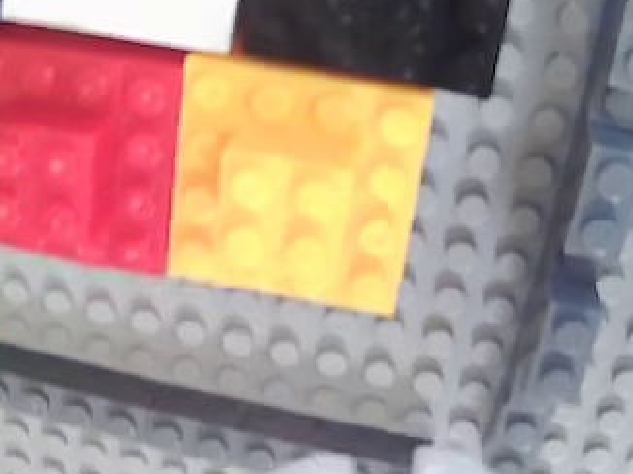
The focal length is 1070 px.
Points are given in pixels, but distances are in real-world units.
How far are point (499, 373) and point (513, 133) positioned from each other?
0.042 metres

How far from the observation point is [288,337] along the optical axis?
0.175m

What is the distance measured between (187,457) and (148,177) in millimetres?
59

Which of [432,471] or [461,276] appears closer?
[432,471]

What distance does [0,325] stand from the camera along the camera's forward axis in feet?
0.609

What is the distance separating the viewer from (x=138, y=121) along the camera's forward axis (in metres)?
0.137

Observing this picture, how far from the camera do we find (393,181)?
0.135 m

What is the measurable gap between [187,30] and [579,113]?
5.7 centimetres

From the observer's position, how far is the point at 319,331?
0.174 m

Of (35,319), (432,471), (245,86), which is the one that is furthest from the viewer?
(35,319)

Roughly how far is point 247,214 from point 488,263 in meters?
0.047

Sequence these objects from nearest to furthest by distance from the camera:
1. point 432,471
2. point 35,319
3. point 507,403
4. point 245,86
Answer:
point 432,471, point 245,86, point 507,403, point 35,319

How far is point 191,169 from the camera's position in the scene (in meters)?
0.140

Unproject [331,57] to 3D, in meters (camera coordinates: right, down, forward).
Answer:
(0.002, -0.022, 0.130)

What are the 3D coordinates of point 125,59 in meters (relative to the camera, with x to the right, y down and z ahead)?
(-0.025, -0.023, 0.134)

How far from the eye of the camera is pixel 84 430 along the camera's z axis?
18.0 centimetres

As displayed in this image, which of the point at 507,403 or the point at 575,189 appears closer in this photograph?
the point at 575,189

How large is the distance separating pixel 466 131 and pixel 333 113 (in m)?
0.029

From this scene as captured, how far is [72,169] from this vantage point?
13.1 centimetres

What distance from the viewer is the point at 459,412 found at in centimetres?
17.6

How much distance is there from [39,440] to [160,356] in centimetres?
3.5

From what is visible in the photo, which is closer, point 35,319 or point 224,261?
point 224,261

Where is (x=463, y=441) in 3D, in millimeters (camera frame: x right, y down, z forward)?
(25, 35, 177)
